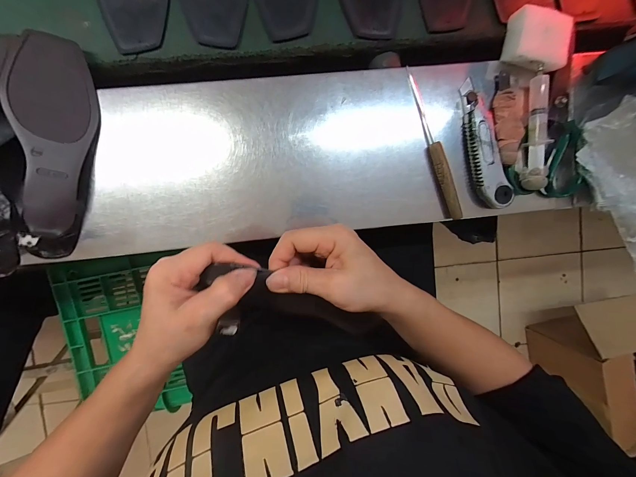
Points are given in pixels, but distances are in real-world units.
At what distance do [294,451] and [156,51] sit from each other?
0.447 meters

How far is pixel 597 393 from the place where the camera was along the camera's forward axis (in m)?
0.938

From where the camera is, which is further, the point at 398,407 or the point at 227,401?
the point at 227,401

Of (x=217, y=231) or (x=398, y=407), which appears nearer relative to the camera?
(x=398, y=407)

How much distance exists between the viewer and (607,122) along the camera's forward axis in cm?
34.6

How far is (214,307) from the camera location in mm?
198

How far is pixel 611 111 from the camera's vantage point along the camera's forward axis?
0.350 meters

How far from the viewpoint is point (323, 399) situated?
20.0cm

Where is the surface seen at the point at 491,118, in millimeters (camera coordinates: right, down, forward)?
(218, -151, 341)

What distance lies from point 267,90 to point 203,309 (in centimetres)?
27.0

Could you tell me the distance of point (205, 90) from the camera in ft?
1.077

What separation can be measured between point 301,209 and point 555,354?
1.300 m

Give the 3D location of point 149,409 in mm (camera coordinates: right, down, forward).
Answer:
(-151, 153, 242)

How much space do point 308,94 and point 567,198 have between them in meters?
0.376

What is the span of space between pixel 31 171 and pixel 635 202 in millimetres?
712

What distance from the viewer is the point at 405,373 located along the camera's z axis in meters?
0.215

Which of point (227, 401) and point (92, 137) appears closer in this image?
point (227, 401)

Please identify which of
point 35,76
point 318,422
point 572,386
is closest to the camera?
point 318,422

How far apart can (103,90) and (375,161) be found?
1.108 feet

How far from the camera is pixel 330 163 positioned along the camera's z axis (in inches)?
13.53

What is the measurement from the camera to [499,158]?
337mm

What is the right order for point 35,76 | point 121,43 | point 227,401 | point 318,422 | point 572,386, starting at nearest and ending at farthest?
point 318,422 → point 227,401 → point 35,76 → point 121,43 → point 572,386

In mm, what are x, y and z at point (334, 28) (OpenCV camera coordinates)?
(22, -271, 350)
